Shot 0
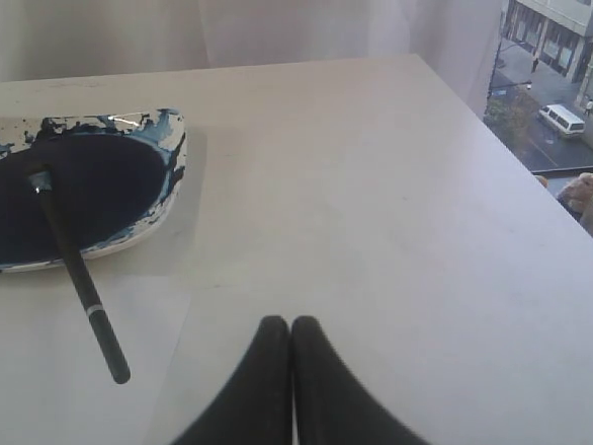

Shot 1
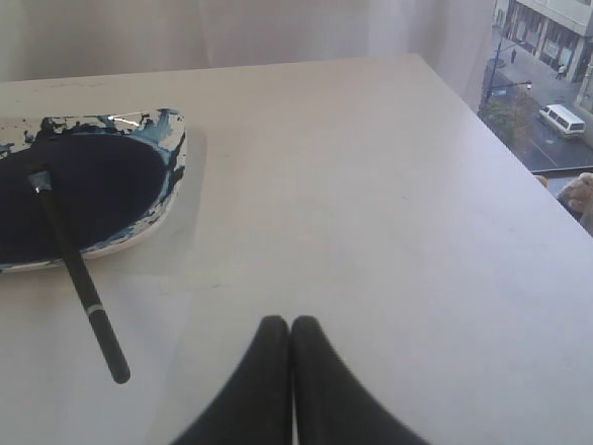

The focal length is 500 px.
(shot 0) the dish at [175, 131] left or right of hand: Left
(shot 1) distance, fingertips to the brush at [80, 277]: 23.2 centimeters
